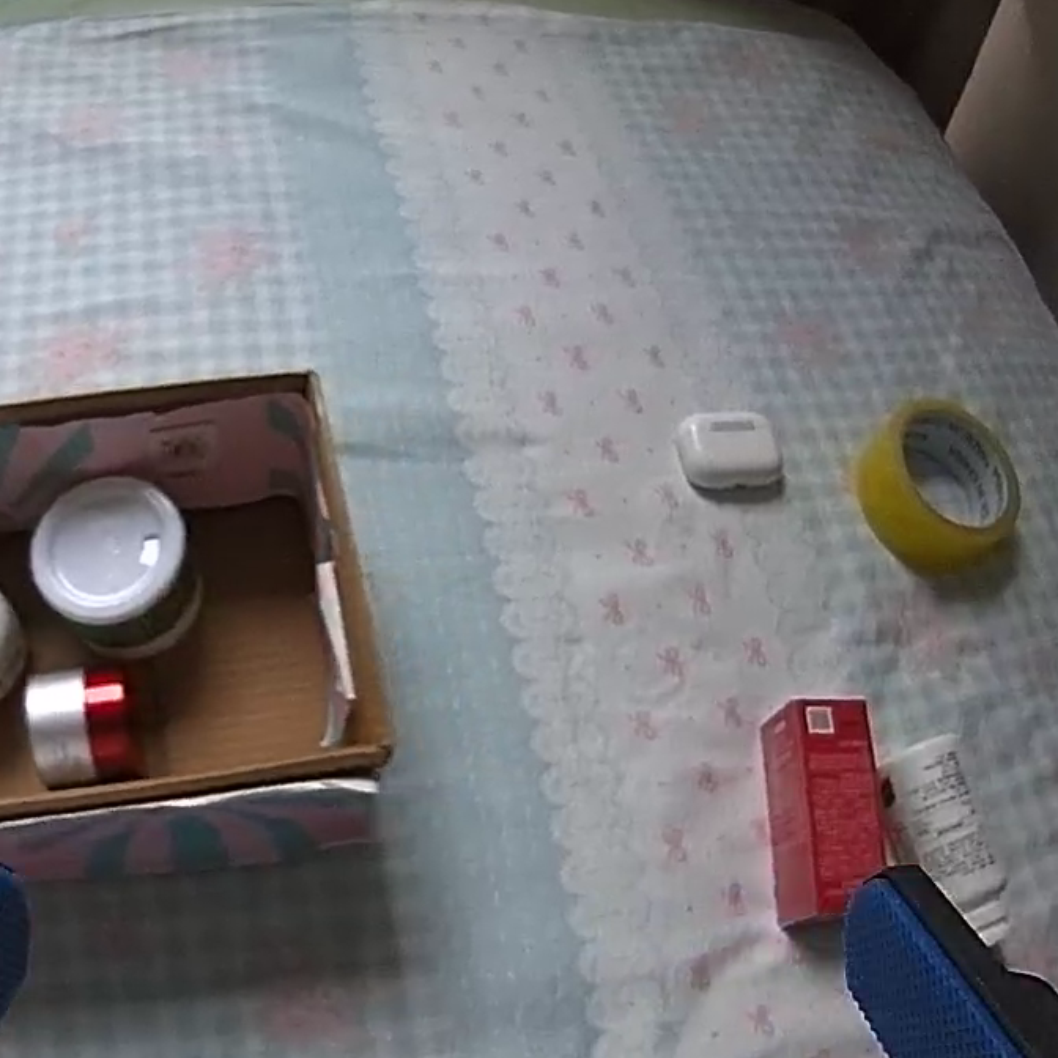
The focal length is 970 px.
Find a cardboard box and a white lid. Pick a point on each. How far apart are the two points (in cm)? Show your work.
Cardboard box: pixel (821, 769), depth ≈ 41.2 cm
White lid: pixel (112, 542), depth ≈ 39.6 cm
Offset in the image plane ≈ 32.8 cm
Depth offset = 41.2 − 39.6 = 1.6 cm
Total distance = √(offset in the image plane² + depth offset²) = √(32.8² + 1.6²) = 32.8 cm
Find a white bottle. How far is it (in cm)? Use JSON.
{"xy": [926, 775], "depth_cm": 41.1}
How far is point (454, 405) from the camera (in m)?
0.507
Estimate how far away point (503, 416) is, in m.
0.509
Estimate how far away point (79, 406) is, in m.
0.376
